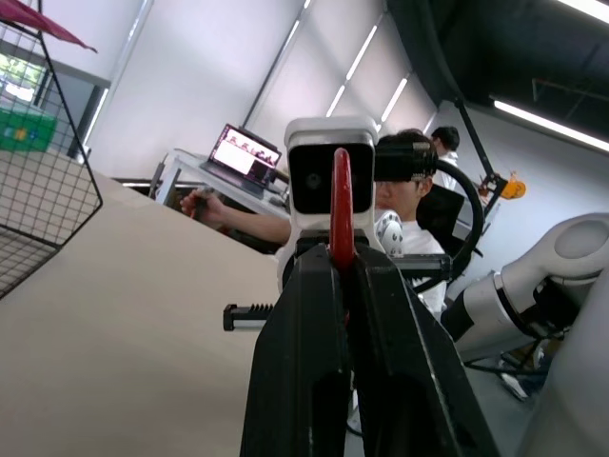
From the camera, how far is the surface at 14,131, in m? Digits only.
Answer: 0.589
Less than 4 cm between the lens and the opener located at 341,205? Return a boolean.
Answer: false
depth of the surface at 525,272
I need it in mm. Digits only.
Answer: 328
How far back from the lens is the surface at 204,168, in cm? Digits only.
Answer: 145.6
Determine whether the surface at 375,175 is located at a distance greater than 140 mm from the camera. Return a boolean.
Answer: true
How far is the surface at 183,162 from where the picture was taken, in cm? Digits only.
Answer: 143.6
